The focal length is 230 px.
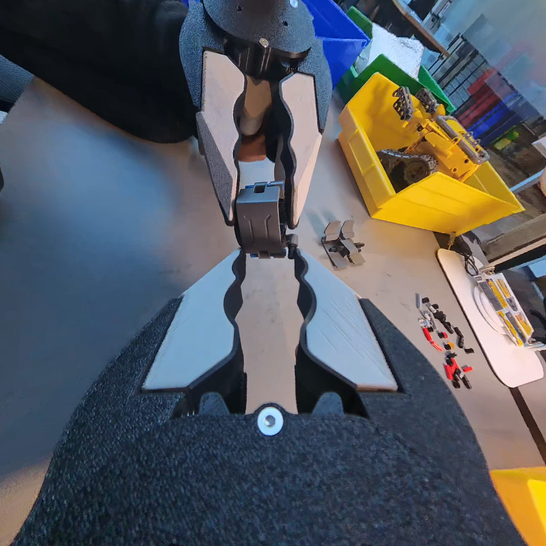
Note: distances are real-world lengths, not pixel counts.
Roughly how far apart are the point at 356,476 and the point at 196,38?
210 millimetres

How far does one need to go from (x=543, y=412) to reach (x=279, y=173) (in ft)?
1.654

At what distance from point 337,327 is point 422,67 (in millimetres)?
925

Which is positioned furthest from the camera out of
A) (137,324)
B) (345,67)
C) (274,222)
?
(345,67)

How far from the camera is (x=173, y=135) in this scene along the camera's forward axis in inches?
9.31

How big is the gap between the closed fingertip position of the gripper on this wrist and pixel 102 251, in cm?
12.6

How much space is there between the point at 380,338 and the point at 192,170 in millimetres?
240

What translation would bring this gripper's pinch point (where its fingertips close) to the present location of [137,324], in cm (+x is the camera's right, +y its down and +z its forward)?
(-9.3, 5.0, 0.5)

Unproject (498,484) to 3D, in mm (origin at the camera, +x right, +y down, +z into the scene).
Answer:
(195, 183, 198)

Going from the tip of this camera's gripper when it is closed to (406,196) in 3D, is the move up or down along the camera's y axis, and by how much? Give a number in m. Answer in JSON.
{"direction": "up", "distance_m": 0.090}

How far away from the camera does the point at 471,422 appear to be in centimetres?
26.0

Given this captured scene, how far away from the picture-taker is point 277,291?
0.724 ft

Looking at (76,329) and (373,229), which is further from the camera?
(373,229)

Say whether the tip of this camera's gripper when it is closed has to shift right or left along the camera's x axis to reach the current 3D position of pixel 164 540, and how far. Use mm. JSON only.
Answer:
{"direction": "left", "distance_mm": 17}

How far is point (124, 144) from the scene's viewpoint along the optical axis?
0.710 feet

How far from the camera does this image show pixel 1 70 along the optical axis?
21.4 centimetres

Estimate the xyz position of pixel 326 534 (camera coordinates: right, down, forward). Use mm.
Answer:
(9, 43, 37)

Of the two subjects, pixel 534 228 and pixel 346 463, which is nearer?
pixel 346 463

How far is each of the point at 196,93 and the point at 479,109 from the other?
549.2 centimetres

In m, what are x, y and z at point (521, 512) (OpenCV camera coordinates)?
(0.198, 0.191, 0.183)

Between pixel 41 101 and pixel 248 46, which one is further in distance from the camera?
pixel 41 101

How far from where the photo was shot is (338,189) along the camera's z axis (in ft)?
1.164

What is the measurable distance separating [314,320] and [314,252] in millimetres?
193

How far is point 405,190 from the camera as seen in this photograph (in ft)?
0.975

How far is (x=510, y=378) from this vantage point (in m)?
0.329

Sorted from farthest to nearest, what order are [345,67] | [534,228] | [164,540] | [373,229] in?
[534,228], [345,67], [373,229], [164,540]

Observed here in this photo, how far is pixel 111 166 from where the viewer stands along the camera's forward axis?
0.200 meters
